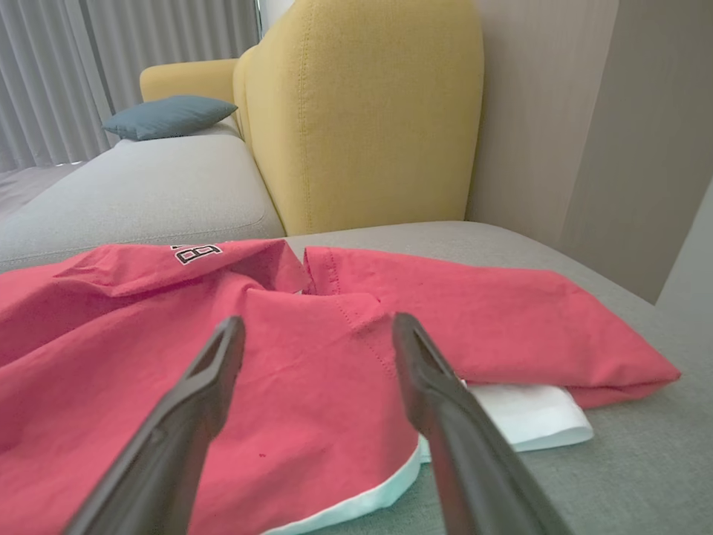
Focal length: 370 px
| measured depth of the surface at <707, 278> | 590 mm |
| range to the yellow backrest at <357, 112> | 532 mm |
| the blue cushion at <167, 117> camera distance | 1493 mm |
| distance camera to the surface at <254, 441> | 170 mm |
| the surface at <125, 380> z distance from camera | 185 mm |
| the blue cushion at <167, 117> to the surface at <239, 264> straight line | 1585 mm |
| more distant: the surface at <239, 264> or the surface at <82, 475> | The surface at <239, 264> |
